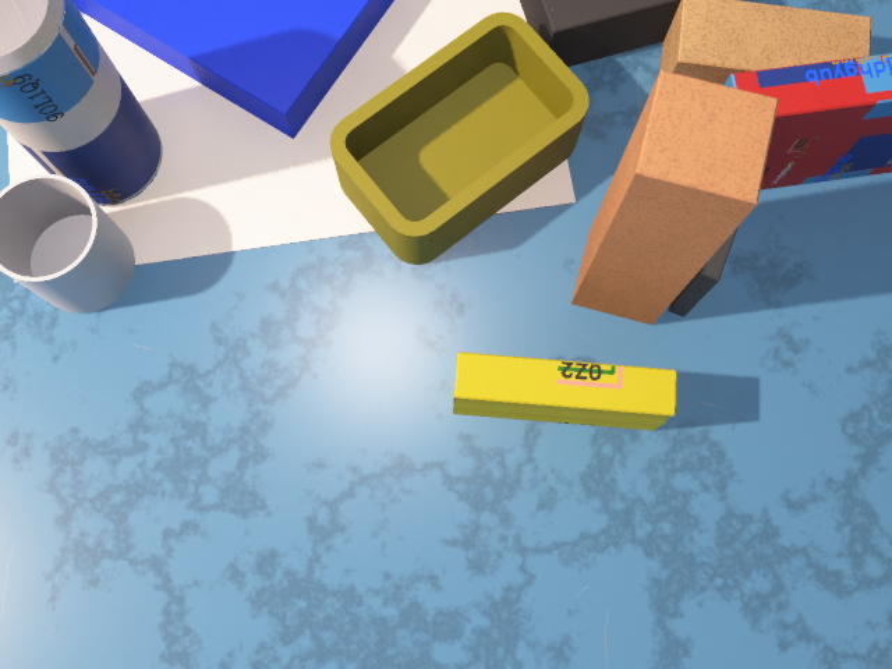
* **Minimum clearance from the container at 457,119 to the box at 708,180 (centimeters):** 3.6
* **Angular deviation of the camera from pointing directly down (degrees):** 14
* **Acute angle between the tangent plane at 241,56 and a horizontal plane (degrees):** 0
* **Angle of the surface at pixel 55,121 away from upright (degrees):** 0
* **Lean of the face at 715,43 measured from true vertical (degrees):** 90
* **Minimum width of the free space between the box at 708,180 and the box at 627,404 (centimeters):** 3.1
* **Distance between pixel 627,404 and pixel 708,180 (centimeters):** 12.4
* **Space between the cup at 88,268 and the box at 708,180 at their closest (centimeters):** 21.1
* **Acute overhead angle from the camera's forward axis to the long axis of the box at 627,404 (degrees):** 86
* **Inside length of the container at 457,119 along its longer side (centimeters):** 9.8
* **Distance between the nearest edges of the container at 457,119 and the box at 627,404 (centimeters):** 5.5
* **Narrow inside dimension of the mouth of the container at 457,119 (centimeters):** 5.4
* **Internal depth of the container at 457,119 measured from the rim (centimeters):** 3.4
